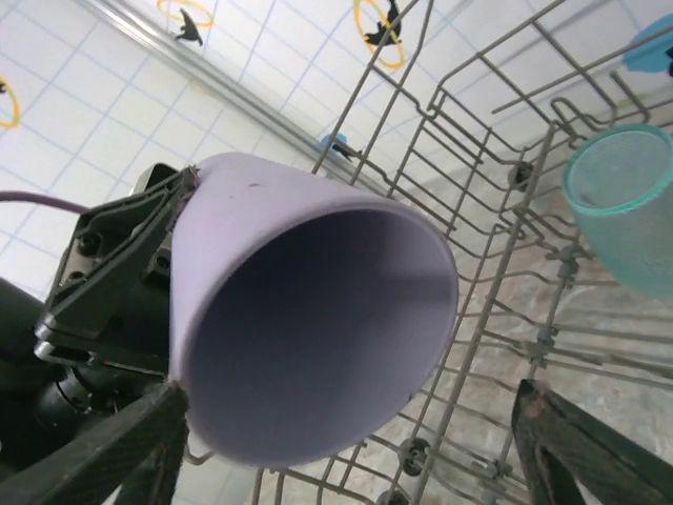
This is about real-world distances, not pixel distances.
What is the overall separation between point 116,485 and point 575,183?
0.24 m

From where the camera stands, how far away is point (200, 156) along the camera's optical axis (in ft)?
2.49

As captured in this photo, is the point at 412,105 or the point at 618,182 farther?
the point at 412,105

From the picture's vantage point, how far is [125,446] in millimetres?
72

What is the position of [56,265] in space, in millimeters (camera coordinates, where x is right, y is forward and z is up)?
(-455, 651, -20)

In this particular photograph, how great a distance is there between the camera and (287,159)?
830 mm

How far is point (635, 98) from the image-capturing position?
417 millimetres

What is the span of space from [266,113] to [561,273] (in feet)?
2.04

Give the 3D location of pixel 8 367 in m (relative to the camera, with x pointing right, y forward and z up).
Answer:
(-0.177, 0.217, -0.061)

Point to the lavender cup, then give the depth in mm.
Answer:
[317, 336], 168 mm

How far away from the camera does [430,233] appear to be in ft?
0.38

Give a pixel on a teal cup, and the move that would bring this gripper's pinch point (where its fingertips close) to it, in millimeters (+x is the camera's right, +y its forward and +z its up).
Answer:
(626, 206), offset (139, 106, 58)

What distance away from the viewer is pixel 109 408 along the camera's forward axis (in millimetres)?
223

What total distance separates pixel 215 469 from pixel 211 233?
74.8 cm

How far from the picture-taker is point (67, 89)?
674mm

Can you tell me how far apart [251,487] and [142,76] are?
0.77m

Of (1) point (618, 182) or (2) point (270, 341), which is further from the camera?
(1) point (618, 182)

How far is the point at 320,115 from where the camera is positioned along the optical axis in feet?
2.45

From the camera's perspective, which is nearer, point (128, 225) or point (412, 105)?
point (128, 225)
